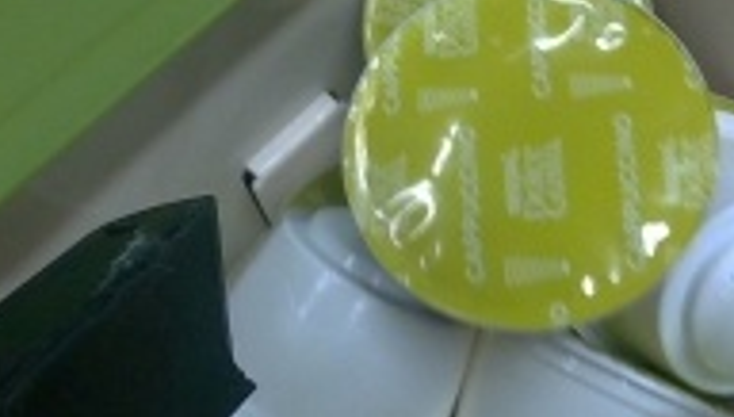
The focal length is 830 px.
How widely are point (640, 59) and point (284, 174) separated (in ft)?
0.251

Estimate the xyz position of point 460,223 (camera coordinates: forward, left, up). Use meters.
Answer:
(0.115, -0.013, -0.002)

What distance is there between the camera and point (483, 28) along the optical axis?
12.3 centimetres

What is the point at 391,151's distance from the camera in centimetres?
12.1

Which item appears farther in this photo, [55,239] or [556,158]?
[55,239]

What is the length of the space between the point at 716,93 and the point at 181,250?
0.385 feet

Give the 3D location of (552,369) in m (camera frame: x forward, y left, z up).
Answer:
(0.124, -0.028, -0.025)

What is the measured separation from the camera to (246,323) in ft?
0.432

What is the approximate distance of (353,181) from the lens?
12.2 cm

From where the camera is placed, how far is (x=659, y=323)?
0.428 ft

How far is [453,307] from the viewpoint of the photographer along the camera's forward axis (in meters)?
0.113

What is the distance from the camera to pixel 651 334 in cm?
13.2

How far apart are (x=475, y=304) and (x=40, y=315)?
2.24 inches

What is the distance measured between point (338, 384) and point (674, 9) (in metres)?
0.093

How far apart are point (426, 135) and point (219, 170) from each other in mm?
53

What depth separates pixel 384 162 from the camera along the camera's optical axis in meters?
0.121

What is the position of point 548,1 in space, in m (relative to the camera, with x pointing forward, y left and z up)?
(0.122, -0.027, 0.031)

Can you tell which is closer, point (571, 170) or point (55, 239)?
point (571, 170)

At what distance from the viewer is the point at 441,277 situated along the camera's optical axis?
4.49 inches
